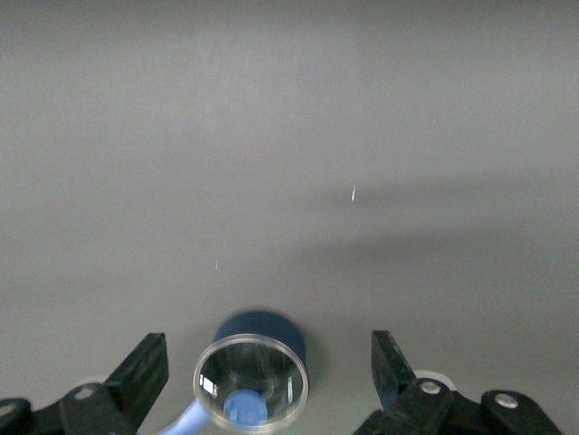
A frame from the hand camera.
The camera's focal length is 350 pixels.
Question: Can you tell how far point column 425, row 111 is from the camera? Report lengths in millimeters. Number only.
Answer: 480

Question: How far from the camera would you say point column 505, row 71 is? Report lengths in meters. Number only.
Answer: 0.461

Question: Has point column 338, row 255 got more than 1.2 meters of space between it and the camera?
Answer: No.

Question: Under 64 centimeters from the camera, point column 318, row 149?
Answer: Yes.

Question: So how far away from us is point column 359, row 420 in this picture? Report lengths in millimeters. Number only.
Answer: 640

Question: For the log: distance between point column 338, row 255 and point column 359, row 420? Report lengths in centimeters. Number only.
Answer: 33.2

